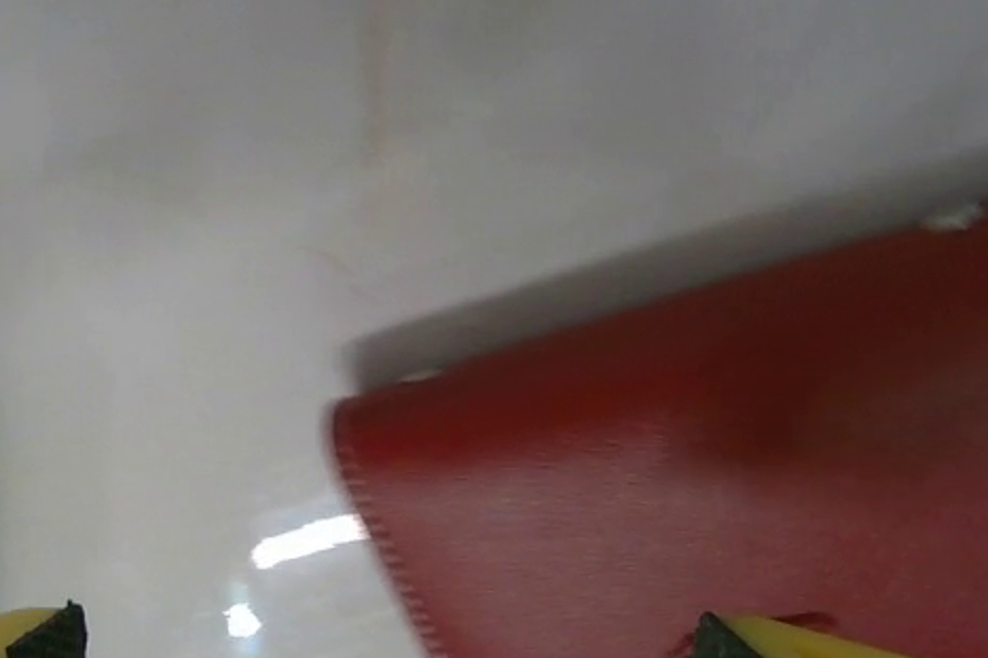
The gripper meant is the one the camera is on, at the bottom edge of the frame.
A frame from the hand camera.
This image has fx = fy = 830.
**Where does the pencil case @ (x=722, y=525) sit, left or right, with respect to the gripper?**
Right.

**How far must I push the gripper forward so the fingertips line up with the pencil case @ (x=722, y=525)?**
0.9 in.

